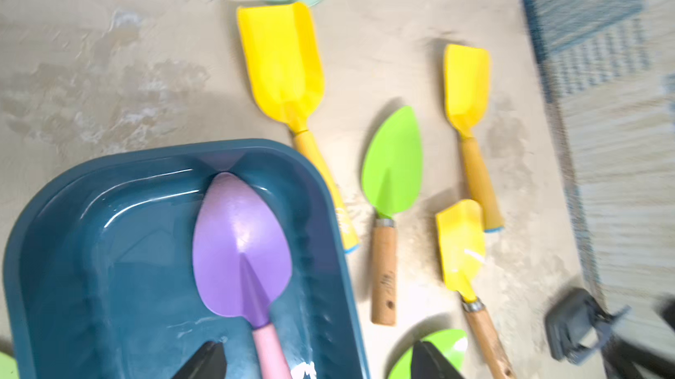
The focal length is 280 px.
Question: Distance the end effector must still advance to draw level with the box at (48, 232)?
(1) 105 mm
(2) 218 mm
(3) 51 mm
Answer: 3

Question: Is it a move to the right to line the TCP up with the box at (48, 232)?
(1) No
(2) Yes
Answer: 1

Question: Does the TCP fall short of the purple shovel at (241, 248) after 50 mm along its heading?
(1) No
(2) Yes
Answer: 2

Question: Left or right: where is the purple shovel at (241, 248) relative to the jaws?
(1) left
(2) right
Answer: 1

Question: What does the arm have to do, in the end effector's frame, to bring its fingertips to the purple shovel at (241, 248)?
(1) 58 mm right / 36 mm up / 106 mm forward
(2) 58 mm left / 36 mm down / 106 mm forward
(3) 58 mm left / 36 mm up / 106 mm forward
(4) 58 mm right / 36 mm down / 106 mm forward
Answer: 2

